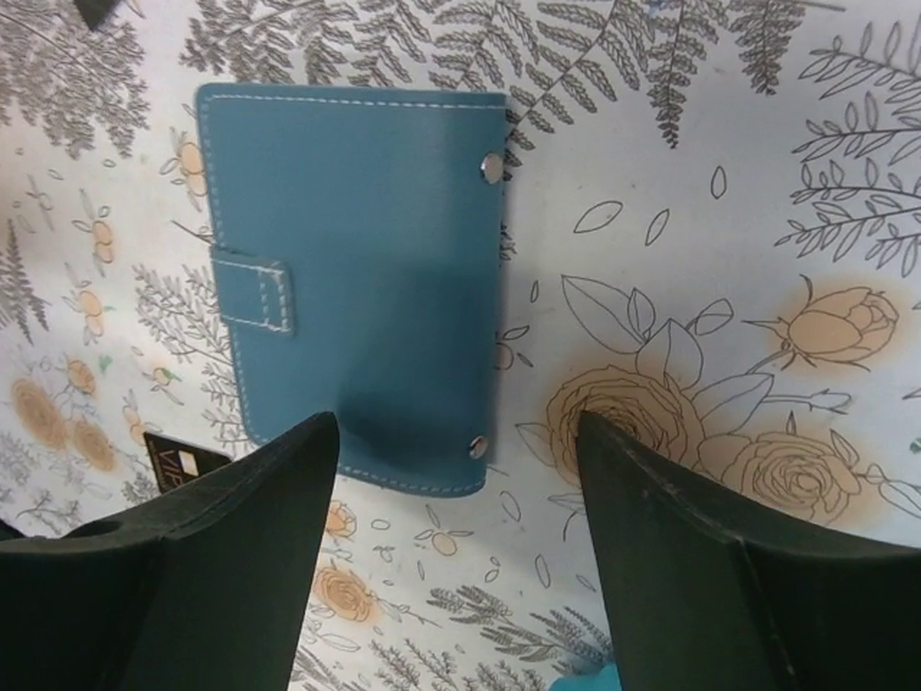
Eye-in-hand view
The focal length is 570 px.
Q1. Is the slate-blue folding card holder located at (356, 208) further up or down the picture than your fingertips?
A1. Up.

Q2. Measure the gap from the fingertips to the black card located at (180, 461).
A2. 0.153 metres.

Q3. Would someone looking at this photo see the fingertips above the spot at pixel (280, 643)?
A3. Yes.

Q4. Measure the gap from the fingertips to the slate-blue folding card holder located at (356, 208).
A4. 0.061 metres.

